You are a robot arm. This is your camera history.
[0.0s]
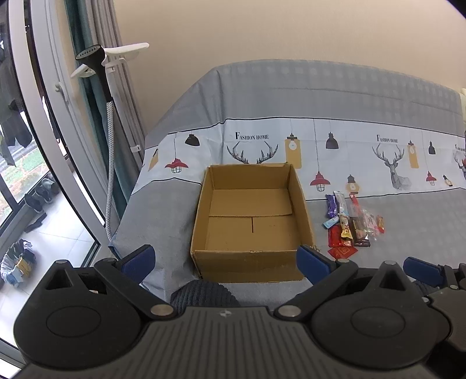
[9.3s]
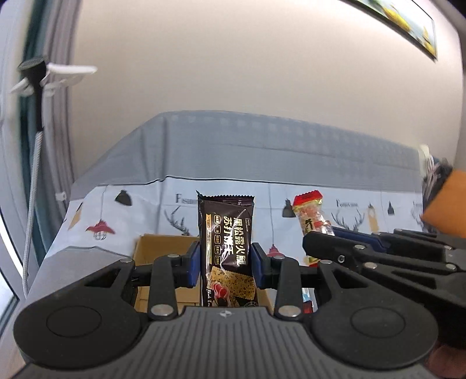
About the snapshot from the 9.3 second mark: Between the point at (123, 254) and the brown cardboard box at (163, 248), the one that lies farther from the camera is the brown cardboard box at (163, 248).
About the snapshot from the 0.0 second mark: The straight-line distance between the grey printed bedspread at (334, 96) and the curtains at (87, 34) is 1.104 m.
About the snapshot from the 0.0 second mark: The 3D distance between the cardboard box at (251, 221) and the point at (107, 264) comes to 0.582 m.
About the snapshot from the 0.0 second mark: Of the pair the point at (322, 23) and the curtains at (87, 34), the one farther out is the point at (322, 23).
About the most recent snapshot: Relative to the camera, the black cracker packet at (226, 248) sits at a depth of 0.145 m.
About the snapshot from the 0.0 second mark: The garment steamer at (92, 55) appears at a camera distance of 0.545 m.
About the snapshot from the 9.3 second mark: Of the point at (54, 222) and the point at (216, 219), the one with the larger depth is the point at (54, 222).
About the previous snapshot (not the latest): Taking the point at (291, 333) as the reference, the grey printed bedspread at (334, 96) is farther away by 0.701 m.
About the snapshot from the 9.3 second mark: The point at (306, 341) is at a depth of 0.046 m.
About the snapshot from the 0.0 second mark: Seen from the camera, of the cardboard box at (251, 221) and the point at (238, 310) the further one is the cardboard box at (251, 221).
